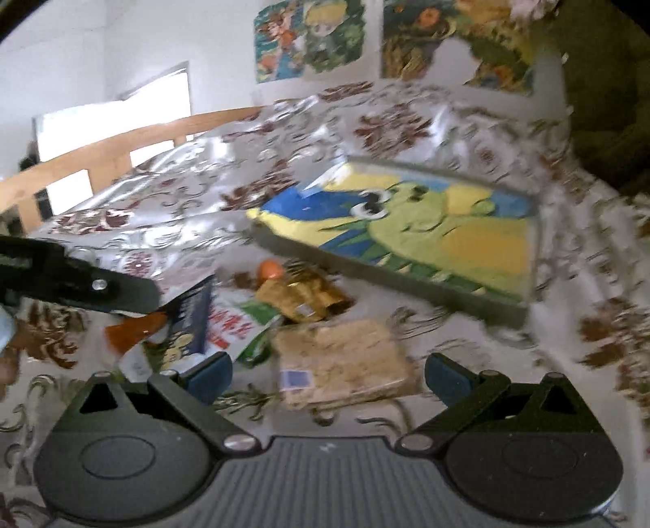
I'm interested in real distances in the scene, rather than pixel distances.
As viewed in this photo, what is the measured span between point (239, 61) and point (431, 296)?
1.34 meters

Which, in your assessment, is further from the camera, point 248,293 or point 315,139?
point 315,139

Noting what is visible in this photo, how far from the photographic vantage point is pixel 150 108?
140.8 centimetres

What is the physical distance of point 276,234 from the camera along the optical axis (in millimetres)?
375

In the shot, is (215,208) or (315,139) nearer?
(215,208)

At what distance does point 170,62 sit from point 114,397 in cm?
186.1

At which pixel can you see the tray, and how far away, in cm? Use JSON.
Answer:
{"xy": [406, 284], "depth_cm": 29.6}

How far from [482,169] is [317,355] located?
443mm

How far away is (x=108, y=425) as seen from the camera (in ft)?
0.16

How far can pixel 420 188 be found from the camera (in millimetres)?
449

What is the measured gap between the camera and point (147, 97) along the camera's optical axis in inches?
54.13

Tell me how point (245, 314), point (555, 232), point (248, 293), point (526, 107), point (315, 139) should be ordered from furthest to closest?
point (526, 107), point (315, 139), point (555, 232), point (248, 293), point (245, 314)

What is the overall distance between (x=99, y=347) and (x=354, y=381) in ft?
0.80

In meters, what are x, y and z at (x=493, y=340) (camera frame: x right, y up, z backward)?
(0.132, -0.048, -0.213)

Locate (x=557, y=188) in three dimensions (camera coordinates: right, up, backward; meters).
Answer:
(0.413, 0.167, -0.408)

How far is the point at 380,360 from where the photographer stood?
202 mm

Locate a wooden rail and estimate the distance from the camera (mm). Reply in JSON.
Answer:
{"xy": [121, 146], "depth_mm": 524}

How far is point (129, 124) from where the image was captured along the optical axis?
5.158 feet

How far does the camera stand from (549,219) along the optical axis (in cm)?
37.3
